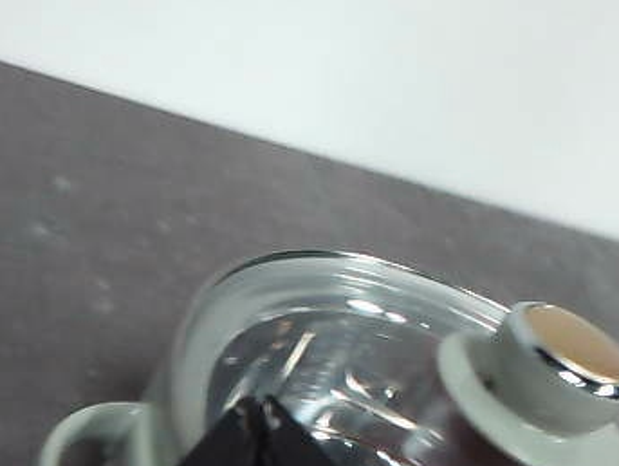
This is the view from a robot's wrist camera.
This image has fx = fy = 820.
Q1. From this vantage point, how far off is the lid at (388, 367)?
A1. approx. 38.1 cm

Q2. Where along the depth axis is the spot at pixel (423, 123), counting from the camera?
A2. approx. 88.0 cm

Q3. camera to the spot at pixel (307, 268) distance pls
A3. approx. 35.0 cm

Q4. Distance of the spot at pixel (358, 65) from the lens?
A4. approx. 82.0 cm

Q5. Along the viewing direction, how far away is the spot at pixel (618, 56)?
A5. approx. 89.5 cm

Q6. Range to the spot at pixel (105, 120)?
A6. approx. 71.4 cm

Q7. distance from camera to the spot at pixel (536, 392)?
A7. approx. 25.9 cm

Q8. Calculate the distance from the lid at (388, 367) to the spot at pixel (358, 65).
A8. approx. 49.5 cm

